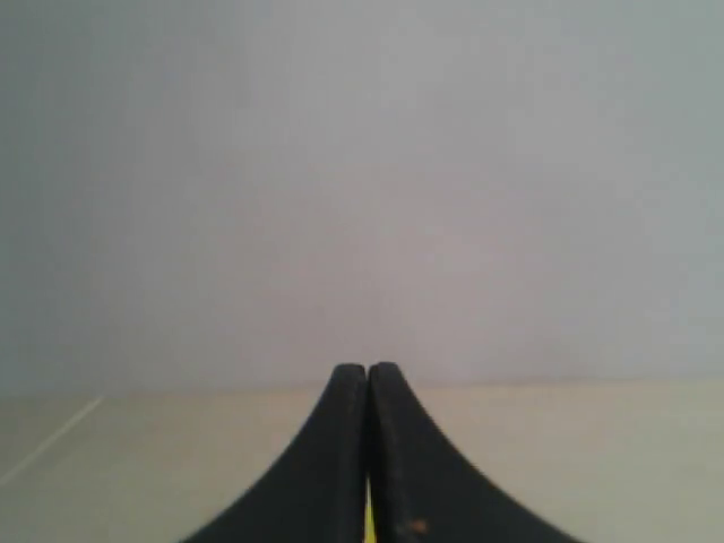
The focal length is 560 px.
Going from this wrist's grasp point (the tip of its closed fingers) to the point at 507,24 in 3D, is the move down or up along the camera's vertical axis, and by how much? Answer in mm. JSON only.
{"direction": "up", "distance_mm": 226}

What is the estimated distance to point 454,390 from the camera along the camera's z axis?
2.300 ft

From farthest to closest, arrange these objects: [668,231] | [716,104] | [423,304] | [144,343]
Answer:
[144,343] → [423,304] → [668,231] → [716,104]

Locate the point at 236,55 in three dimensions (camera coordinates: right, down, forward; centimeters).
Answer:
(-12.6, -19.8, 57.4)

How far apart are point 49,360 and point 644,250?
86.4cm

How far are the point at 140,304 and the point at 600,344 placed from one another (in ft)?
1.94

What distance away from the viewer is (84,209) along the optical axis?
728 mm

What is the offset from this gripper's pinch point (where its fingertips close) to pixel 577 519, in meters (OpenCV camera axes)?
(0.185, 0.198, 0.362)

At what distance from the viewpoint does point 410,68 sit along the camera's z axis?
1.717 ft

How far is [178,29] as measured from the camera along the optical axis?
580mm

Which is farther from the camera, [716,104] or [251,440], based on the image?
[251,440]

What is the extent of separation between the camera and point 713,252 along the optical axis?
0.52 m

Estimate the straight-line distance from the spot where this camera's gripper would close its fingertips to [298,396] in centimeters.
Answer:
70.8

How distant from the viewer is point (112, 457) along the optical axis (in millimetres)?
813

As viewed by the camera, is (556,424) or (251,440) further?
(251,440)

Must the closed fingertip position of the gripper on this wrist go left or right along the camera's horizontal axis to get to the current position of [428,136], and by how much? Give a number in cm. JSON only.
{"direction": "right", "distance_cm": 6.6}

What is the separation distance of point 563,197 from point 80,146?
0.56m

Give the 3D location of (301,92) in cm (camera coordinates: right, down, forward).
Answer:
(-5.9, -16.0, 56.9)

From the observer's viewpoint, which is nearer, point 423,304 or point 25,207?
point 423,304

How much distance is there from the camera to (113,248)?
29.34 inches

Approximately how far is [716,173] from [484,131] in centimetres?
20.1

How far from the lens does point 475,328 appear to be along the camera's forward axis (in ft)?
2.12

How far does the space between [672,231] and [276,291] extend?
1.440ft

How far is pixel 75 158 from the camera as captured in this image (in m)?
0.69

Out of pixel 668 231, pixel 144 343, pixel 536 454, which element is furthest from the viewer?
pixel 144 343

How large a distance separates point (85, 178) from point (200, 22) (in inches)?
10.53

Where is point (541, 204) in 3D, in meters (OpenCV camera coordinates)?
(0.179, -0.045, 0.551)
